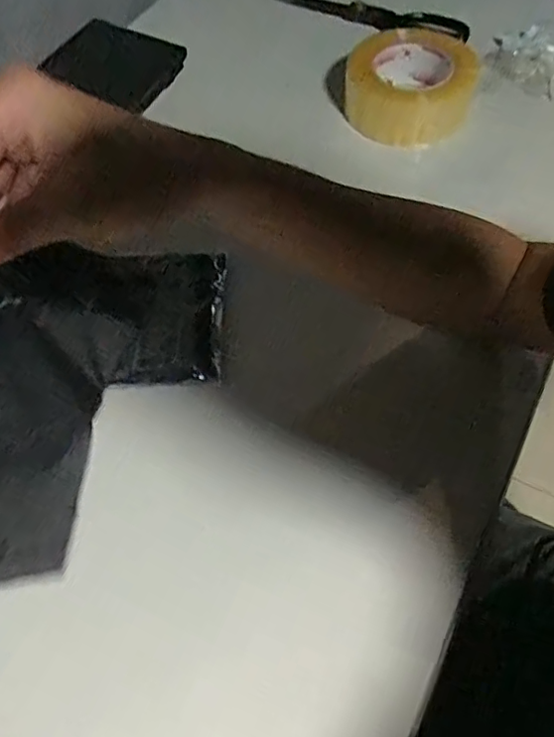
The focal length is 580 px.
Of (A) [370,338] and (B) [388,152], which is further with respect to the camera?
(B) [388,152]

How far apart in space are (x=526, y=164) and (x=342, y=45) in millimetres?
292

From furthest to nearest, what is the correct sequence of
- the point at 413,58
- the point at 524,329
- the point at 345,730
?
1. the point at 413,58
2. the point at 524,329
3. the point at 345,730

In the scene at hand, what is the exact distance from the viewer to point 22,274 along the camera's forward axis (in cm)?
26.9

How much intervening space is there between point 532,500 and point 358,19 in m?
0.92

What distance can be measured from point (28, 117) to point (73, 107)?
0.02 m

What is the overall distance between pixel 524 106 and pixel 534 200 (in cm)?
10.3

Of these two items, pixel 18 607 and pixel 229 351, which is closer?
pixel 18 607

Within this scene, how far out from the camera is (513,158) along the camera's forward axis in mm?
631

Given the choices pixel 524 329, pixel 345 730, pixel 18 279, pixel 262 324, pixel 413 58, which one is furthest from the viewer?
pixel 413 58

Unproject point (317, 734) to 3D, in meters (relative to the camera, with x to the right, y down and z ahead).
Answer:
(0.023, 0.208, 0.324)

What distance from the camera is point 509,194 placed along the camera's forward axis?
65.3 cm

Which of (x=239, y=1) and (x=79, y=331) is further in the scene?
(x=239, y=1)

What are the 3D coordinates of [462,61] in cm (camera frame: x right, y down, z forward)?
(19.2, -31.7, 60.0)

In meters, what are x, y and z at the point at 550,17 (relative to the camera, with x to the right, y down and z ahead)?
(0.319, -0.410, 0.678)

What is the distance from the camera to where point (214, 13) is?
30.41 inches

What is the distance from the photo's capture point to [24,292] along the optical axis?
0.891ft

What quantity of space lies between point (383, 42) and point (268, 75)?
0.21m

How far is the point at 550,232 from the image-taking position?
0.69 m

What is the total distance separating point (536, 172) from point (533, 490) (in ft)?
2.35

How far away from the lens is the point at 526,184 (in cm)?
63.9

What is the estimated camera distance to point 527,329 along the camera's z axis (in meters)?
0.39

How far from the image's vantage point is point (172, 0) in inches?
30.51
